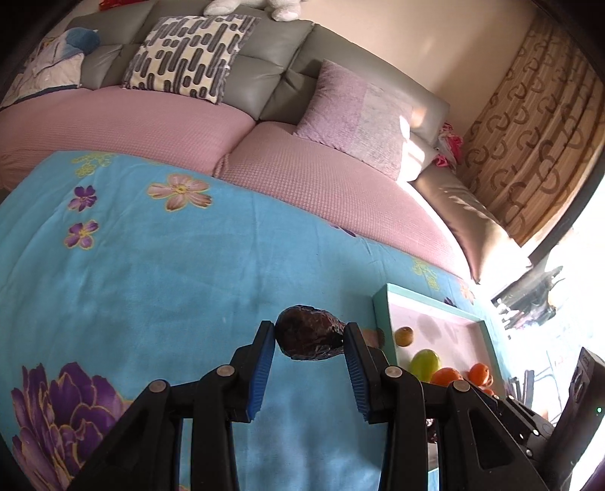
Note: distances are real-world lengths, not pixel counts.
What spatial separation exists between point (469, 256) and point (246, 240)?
70.1 centimetres

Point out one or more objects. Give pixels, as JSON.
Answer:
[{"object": "cream wall", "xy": [434, 45]}]

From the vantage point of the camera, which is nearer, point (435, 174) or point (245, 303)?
point (245, 303)

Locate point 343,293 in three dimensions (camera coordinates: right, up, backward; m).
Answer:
(0.046, -0.033, -0.281)

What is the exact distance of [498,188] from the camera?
0.816 m

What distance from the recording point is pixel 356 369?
9.1 centimetres

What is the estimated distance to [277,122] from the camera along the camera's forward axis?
2.351ft

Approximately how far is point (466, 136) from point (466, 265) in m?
1.124

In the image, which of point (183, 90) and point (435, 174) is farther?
point (435, 174)

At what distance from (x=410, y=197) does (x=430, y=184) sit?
0.306m

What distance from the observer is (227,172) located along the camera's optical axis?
386mm

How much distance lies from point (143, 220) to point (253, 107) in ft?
2.385

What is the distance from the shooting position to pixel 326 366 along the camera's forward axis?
8.16 inches

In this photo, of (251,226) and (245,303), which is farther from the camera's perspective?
(251,226)

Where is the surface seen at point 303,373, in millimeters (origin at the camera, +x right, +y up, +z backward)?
(-3, -96, -191)

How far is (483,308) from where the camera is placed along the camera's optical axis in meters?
0.470

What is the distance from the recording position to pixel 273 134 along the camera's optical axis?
1.849 ft

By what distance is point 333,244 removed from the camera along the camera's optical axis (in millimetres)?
330
